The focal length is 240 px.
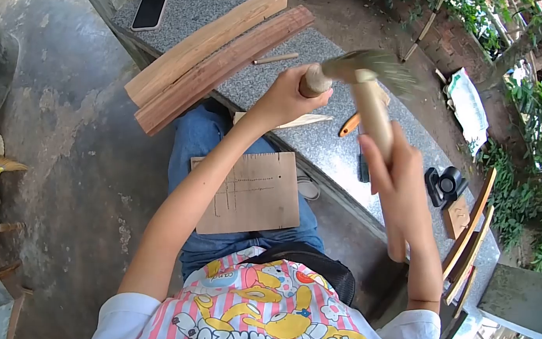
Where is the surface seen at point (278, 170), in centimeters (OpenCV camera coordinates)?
(1.5, 0.2, 49.6)

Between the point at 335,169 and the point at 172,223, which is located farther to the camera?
the point at 335,169

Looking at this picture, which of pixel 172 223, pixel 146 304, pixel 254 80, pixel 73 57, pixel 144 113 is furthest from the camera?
pixel 73 57

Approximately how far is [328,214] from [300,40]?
2.691 feet

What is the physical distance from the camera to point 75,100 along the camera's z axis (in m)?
0.944

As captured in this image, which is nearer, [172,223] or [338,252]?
[172,223]

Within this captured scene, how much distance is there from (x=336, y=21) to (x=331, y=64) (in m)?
1.927

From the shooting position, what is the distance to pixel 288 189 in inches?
19.49

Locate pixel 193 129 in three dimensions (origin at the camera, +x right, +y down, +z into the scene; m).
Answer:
(-0.165, -0.087, 0.487)

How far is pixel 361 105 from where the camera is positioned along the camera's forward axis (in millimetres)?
221

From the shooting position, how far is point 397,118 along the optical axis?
0.550m

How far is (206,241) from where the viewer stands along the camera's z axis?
486 millimetres

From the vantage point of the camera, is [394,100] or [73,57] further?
[73,57]

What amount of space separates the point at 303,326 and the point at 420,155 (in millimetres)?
229

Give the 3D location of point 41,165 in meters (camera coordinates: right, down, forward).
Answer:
(-1.283, -0.009, 0.881)

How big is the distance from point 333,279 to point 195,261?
302 mm

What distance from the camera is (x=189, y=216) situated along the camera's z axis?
317 mm

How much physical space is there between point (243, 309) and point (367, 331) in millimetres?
187

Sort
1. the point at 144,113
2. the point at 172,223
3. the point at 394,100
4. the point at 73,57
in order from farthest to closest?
1. the point at 73,57
2. the point at 394,100
3. the point at 144,113
4. the point at 172,223

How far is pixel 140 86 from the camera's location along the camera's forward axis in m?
0.411

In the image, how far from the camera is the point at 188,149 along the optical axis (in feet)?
1.577

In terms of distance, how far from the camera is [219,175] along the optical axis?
320 millimetres

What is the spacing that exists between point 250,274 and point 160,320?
0.482 ft
